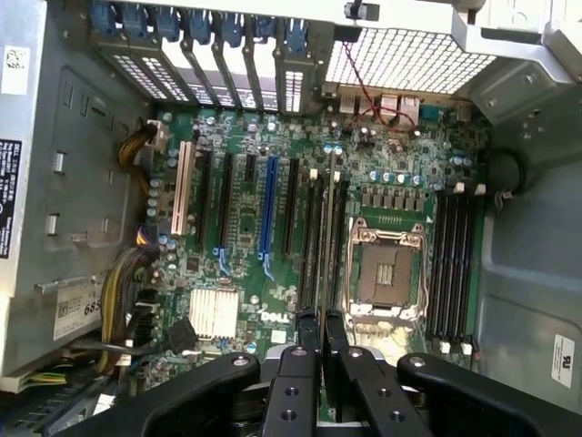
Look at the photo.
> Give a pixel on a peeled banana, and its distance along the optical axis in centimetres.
I don't see a peeled banana.
> What's the straight distance from pixel (218, 252) over to the processor socket at pixel (382, 274)?
About 15.4 cm.
> So how far is pixel (69, 275) from pixel (80, 200)?
About 5.1 cm.
